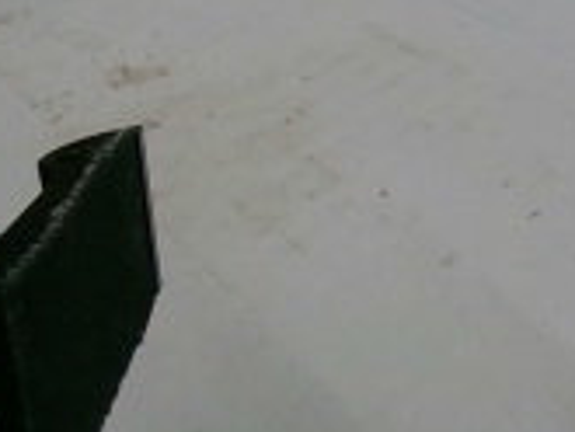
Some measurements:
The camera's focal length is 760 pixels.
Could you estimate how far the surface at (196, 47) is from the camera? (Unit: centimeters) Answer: About 28.8 centimeters from the camera.
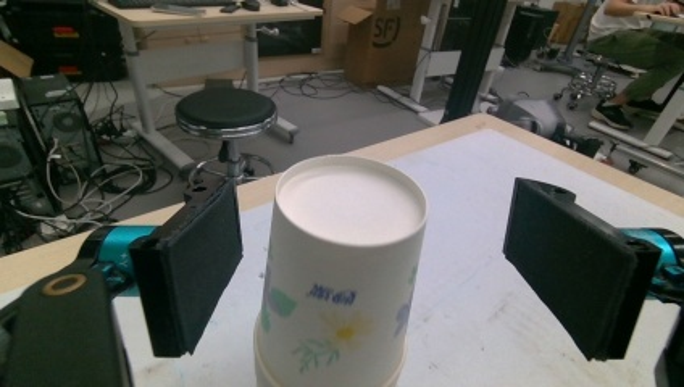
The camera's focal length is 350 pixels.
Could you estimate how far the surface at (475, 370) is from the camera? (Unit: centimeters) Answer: About 26.6 centimeters from the camera.
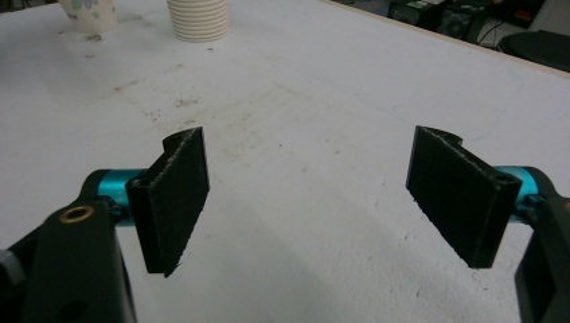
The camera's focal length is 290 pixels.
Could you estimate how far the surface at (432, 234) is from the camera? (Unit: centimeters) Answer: About 17.6 centimeters from the camera.
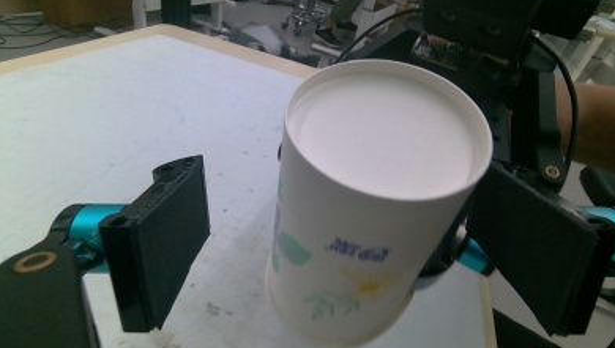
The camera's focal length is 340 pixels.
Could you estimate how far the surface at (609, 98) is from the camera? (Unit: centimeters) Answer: About 22.8 centimeters from the camera.
